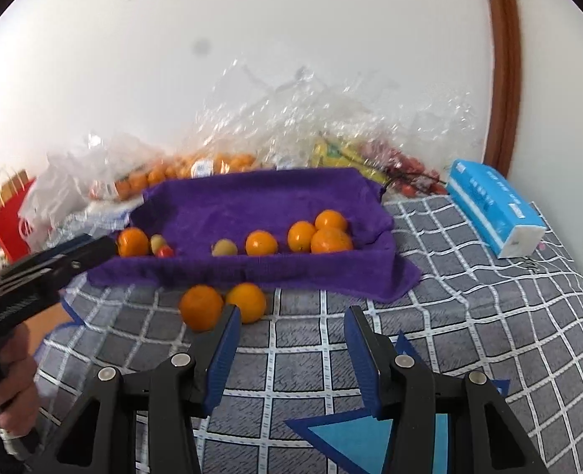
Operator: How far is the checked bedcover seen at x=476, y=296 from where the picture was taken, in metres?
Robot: About 0.186 metres.
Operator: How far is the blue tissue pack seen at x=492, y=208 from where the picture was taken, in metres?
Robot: About 0.246 metres.
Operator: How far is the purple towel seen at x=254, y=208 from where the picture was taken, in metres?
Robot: About 0.365 metres.
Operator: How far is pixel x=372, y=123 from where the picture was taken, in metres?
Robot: About 0.372 metres.
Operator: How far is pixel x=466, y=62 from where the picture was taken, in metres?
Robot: About 0.368 metres.
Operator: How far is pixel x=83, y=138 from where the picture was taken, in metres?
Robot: About 0.339 metres.
